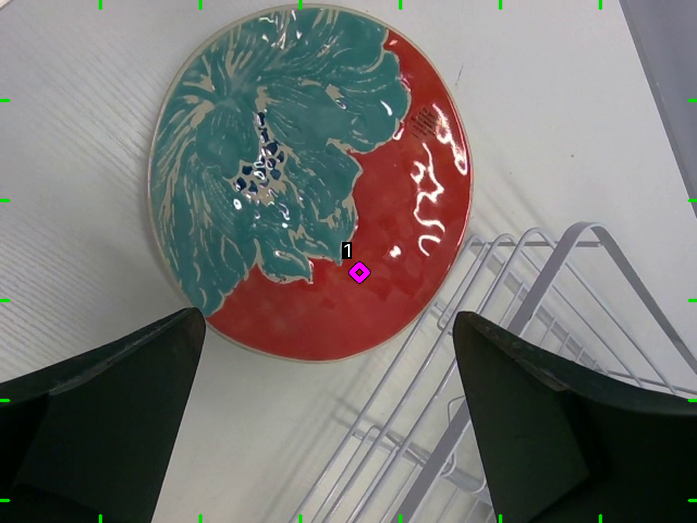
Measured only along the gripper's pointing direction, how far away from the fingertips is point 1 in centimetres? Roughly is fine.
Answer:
10 cm
